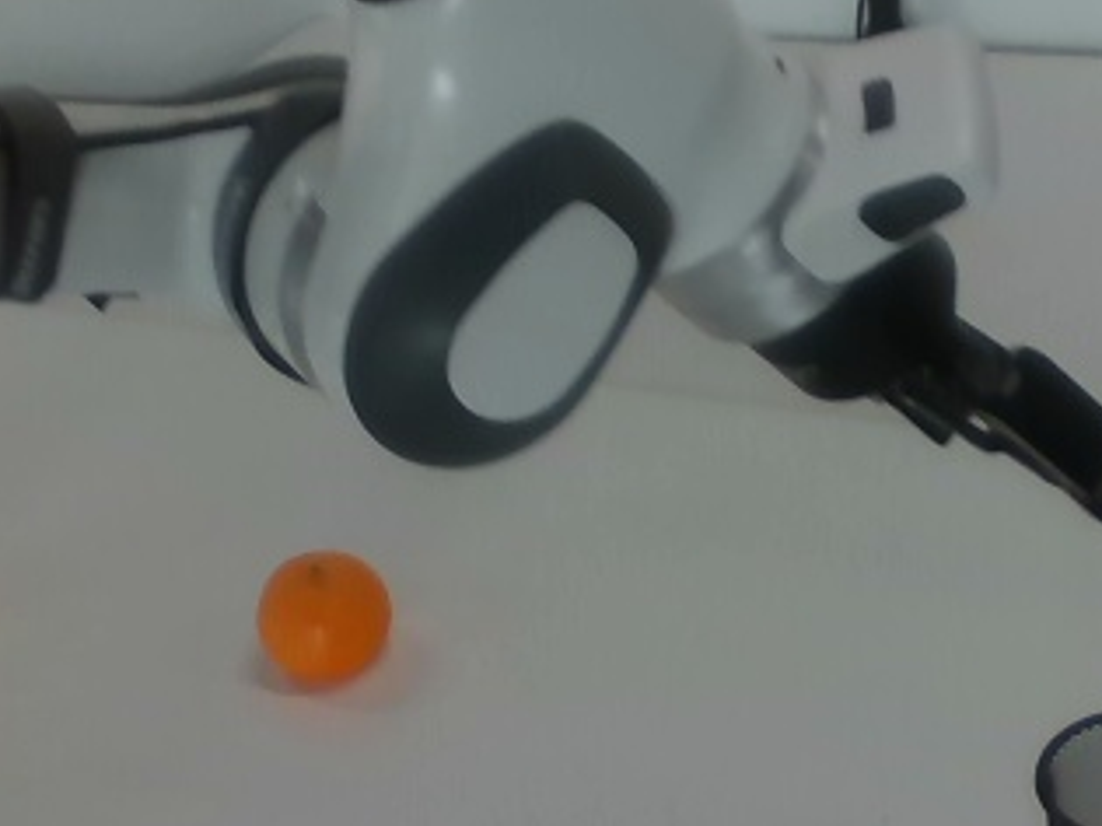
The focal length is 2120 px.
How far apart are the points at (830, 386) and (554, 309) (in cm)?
15.0
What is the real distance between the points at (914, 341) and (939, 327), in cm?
1.1
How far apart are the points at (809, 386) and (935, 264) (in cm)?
6.1
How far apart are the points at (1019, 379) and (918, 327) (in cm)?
3.9
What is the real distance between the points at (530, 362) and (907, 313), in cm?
15.7
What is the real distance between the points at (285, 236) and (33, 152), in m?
0.08
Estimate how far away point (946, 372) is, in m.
0.74
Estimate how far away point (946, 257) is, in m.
0.74
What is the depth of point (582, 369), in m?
0.64
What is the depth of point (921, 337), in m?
0.73
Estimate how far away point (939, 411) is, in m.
0.76
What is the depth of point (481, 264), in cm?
60.6
